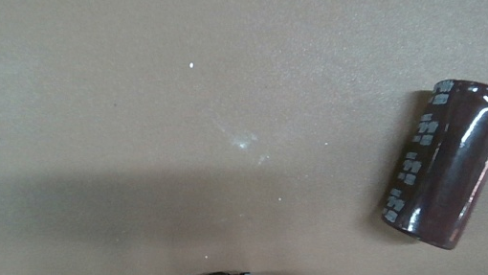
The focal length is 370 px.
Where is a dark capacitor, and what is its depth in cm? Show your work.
Pixel: (445, 164)
Endpoints: (412, 236), (481, 83)
Size in pixels = √((481 - 412)² + (236 - 83)²) = 168 px
Actual size ≈ 6.1 cm
Depth = focal length · actual size / size in pixels = 370 · 6.1 / 168 = 13.4 cm
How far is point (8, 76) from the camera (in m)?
0.152
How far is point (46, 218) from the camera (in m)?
0.160
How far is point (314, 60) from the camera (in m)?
0.153
